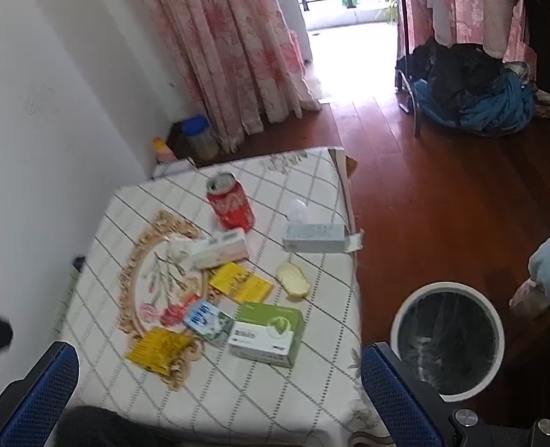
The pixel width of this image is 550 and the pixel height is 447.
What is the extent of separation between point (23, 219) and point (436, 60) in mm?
1535

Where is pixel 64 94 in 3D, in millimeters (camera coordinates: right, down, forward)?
(-663, -439, 886)

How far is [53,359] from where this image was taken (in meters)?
0.08

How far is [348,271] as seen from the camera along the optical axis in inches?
20.40

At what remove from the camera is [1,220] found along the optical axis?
2.028ft

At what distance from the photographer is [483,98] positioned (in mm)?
1095

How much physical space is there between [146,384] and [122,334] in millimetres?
113

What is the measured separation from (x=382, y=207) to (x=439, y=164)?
12.78 inches

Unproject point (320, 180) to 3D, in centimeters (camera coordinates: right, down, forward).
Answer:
(9.1, -8.6, 66.1)

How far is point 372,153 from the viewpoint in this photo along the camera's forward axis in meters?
1.31

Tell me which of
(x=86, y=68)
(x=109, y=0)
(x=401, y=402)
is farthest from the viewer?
(x=109, y=0)

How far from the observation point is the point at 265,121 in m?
1.61

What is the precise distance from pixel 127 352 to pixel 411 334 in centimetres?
60.3

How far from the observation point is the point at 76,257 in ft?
2.88

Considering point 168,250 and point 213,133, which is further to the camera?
point 213,133

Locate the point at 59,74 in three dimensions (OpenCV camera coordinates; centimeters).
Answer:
(-67.8, -51.1, 85.9)

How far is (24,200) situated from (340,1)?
108.49 inches

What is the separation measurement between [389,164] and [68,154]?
3.731ft

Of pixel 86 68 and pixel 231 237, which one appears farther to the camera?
pixel 86 68

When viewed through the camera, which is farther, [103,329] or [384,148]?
[384,148]

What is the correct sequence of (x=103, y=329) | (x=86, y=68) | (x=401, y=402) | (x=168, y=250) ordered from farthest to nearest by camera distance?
1. (x=86, y=68)
2. (x=168, y=250)
3. (x=103, y=329)
4. (x=401, y=402)

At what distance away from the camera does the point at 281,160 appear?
2.381 ft

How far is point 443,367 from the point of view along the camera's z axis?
70.1 cm
